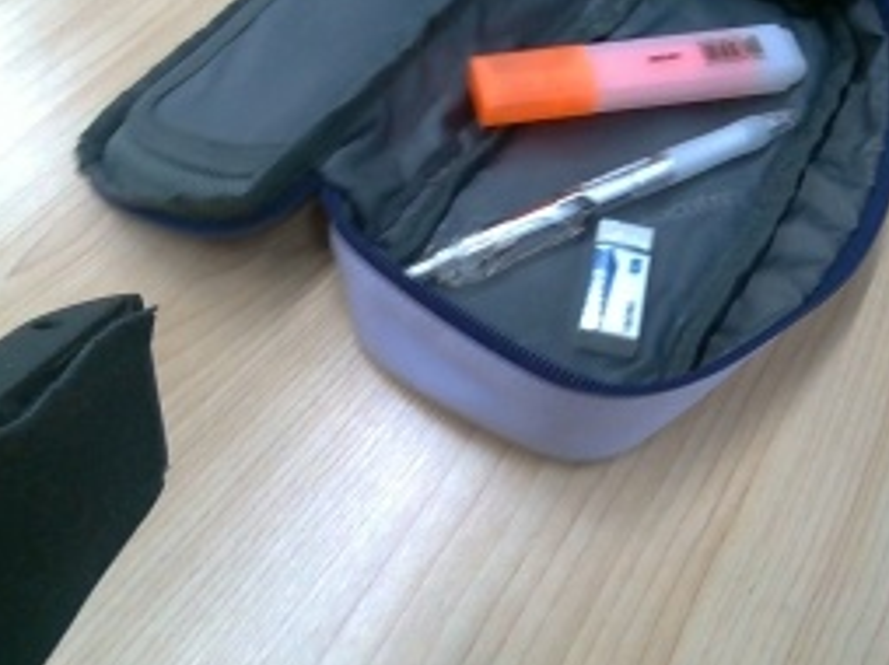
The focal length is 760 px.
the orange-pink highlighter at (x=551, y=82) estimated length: 12 cm
